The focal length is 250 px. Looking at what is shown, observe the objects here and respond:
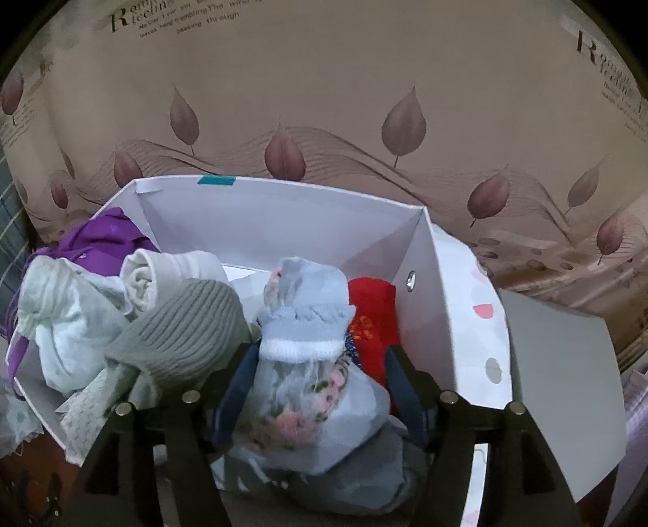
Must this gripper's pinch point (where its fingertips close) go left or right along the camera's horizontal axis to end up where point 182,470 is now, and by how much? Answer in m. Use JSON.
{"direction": "left", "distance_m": 0.034}

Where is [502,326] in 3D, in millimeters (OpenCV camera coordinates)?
(243, 62, 260)

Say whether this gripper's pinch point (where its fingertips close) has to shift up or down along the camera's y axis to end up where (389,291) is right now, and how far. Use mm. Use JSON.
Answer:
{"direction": "up", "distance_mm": 26}

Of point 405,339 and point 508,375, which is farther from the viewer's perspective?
point 508,375

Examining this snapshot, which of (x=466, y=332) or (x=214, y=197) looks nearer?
(x=214, y=197)

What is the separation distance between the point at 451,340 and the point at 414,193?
27.2cm

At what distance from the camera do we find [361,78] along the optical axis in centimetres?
19.8

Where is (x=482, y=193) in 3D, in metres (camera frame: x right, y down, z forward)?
(0.226, -0.119, 0.276)

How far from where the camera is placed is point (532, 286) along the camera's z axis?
0.321 meters

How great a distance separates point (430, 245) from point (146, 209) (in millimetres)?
285

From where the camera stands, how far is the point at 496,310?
0.882 feet

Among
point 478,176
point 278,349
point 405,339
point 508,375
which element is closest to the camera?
point 278,349

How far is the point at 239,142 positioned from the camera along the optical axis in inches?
11.36

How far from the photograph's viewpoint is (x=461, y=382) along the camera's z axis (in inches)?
8.00

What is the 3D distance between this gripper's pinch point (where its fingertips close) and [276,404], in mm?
45

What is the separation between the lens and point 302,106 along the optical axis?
9.36 inches

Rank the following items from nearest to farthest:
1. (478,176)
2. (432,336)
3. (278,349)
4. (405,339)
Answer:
(278,349)
(432,336)
(405,339)
(478,176)

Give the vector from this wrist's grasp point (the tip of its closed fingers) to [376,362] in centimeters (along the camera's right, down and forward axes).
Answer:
(4.0, 2.4, 4.1)

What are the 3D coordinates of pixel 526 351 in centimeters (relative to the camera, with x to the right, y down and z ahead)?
(30.5, 10.6, 26.0)

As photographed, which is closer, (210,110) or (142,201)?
(142,201)

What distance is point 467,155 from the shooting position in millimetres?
240

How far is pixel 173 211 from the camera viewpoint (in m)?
0.222

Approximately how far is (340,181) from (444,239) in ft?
0.565

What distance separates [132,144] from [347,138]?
13.55 inches

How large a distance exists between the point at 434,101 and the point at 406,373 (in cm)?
27.4

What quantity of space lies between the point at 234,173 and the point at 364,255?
0.795ft

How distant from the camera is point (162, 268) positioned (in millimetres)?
128
